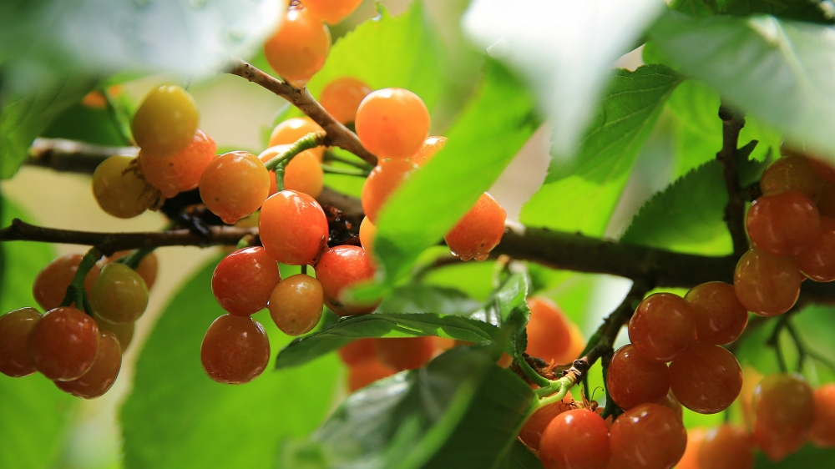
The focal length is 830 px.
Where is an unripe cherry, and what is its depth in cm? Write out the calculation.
Pixel: (298, 47)
Edge pixels: (287, 82), (309, 12)
Apparent size = sqrt((309 - 287)^2 + (82 - 12)^2) = 73 px
Physical size: about 1.6 cm
Distance from the camera = focal length * physical size / apparent size = 830 * 1.6 / 73 = 18.2 cm
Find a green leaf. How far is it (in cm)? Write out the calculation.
Pixel: (384, 330)
Edge pixels: (279, 353), (498, 328)
Apparent size = sqrt((498 - 279)^2 + (353 - 328)^2) = 220 px
Physical size: about 4.8 cm
Distance from the camera = focal length * physical size / apparent size = 830 * 4.8 / 220 = 18.1 cm
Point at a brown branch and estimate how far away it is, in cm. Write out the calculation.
Pixel: (733, 178)
Edge pixels: (726, 104), (738, 254)
Apparent size = sqrt((738 - 726)^2 + (254 - 104)^2) = 150 px
Physical size: about 3.7 cm
Distance from the camera = focal length * physical size / apparent size = 830 * 3.7 / 150 = 20.5 cm
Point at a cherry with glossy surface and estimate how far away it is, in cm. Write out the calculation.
Pixel: (392, 123)
Edge pixels: (354, 121), (427, 126)
Apparent size = sqrt((427 - 354)^2 + (126 - 121)^2) = 73 px
Physical size: about 1.5 cm
Distance from the camera = focal length * physical size / apparent size = 830 * 1.5 / 73 = 17.1 cm
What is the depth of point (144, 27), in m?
0.15
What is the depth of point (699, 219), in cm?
23.0
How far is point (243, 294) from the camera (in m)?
0.17
